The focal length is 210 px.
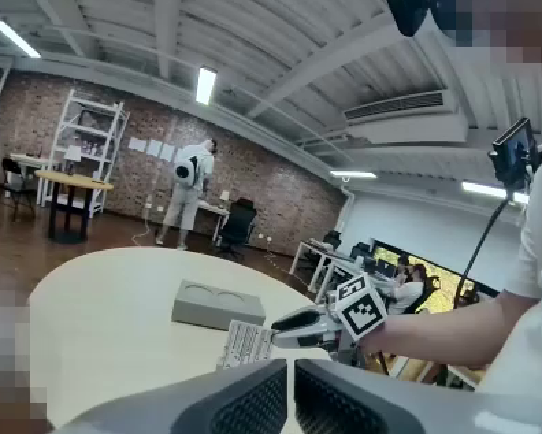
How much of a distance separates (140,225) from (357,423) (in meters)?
4.21

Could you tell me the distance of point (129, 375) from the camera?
252 millimetres

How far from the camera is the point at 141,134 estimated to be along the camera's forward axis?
3.49 metres

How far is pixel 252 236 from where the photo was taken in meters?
4.58

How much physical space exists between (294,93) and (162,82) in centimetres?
227.3

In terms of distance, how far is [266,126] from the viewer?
14.178ft

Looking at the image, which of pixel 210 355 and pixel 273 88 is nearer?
pixel 210 355

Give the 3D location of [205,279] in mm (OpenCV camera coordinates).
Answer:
(-253, 237, 752)

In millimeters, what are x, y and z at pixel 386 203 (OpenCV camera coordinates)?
(2606, -375, 4327)

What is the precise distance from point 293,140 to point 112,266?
436.8 centimetres

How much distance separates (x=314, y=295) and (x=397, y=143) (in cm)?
265.6

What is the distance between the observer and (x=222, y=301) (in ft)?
1.66

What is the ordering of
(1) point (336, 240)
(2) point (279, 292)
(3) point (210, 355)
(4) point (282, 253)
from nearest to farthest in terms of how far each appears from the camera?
(3) point (210, 355) → (2) point (279, 292) → (1) point (336, 240) → (4) point (282, 253)

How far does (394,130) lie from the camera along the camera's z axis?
2.26 metres

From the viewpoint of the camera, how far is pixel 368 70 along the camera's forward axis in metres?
1.98

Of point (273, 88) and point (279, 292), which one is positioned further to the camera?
point (273, 88)

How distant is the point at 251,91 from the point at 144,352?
12.547ft

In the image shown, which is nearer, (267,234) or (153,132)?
(153,132)

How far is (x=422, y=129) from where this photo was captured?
76.96 inches

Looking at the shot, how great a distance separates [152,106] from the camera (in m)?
3.48

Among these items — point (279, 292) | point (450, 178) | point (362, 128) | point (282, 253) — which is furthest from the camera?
point (282, 253)

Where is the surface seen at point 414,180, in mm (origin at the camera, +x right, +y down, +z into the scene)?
(2821, -827, 3633)

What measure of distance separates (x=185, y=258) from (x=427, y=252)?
13.767 ft
